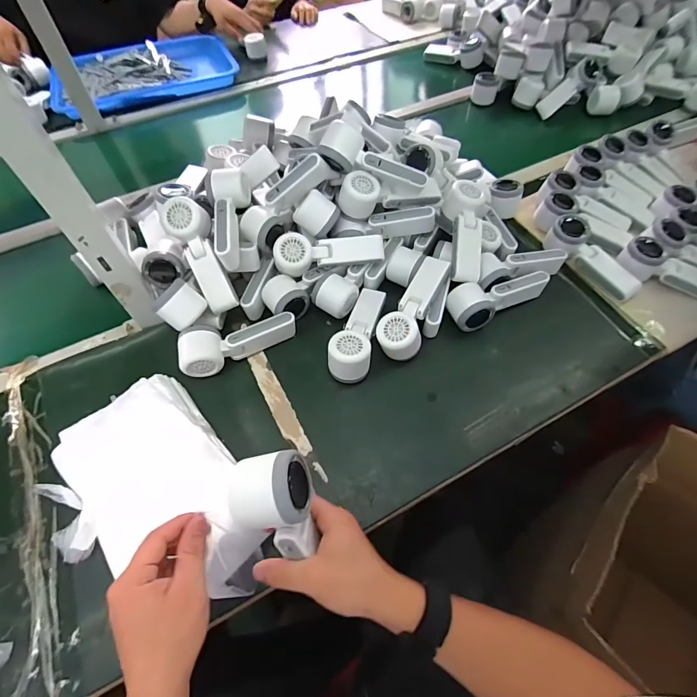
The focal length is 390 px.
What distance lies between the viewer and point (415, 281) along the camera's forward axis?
575 mm

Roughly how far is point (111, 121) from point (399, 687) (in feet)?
4.198

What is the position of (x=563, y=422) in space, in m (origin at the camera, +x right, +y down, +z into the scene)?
(0.661, 0.228, 1.199)

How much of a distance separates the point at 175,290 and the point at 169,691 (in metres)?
0.419

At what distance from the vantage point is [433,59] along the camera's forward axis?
43.72 inches

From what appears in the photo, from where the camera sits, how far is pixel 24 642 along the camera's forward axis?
40.0cm

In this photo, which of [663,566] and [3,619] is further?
[663,566]

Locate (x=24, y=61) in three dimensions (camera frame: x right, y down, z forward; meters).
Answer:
(-0.865, -0.766, 1.040)

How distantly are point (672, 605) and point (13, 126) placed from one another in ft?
5.241

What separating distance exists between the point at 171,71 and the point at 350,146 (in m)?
0.891

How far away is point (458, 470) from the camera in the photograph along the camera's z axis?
0.485 m

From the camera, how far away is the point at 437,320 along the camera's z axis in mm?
568

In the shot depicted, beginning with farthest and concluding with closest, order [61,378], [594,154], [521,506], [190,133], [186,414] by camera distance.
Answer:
[190,133] → [521,506] → [594,154] → [61,378] → [186,414]

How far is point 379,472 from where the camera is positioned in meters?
0.486

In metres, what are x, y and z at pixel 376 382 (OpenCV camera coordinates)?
(0.039, 0.049, 0.554)

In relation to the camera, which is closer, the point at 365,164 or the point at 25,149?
the point at 25,149

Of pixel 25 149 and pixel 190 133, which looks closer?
pixel 25 149

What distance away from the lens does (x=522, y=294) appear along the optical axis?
60.6 centimetres

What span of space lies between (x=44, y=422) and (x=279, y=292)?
36.2cm

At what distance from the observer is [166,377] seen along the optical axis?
524mm

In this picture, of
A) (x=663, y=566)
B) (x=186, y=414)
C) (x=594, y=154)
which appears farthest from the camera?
(x=663, y=566)

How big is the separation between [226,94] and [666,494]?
1521 millimetres

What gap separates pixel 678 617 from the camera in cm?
101.4
